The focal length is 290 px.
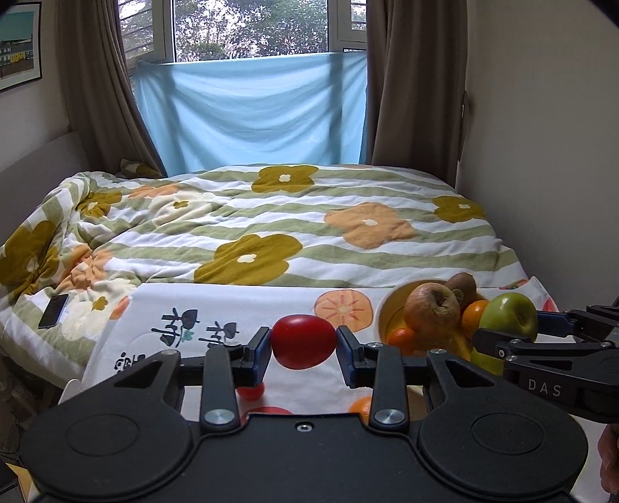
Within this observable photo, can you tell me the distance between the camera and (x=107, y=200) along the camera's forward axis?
3.370 ft

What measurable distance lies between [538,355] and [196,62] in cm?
170.8

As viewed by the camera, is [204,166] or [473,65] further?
[204,166]

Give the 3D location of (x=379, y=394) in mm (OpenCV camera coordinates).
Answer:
(20, 35, 72)

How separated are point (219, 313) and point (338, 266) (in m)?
0.410

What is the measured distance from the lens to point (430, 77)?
1093 millimetres

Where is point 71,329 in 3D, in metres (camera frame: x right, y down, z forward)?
(-0.601, 0.157, 0.554)

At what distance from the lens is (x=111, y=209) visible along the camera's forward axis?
975 millimetres

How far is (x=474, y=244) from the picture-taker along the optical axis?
781mm

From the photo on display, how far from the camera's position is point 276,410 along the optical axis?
0.917ft

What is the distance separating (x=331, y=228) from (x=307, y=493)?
0.858m

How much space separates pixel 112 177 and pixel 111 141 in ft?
0.980

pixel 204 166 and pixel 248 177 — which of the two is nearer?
pixel 248 177

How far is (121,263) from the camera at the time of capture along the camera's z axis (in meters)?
0.790

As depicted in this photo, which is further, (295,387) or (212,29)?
(212,29)

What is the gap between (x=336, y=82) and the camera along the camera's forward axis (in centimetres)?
128.8

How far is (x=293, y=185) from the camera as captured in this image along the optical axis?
1129 mm
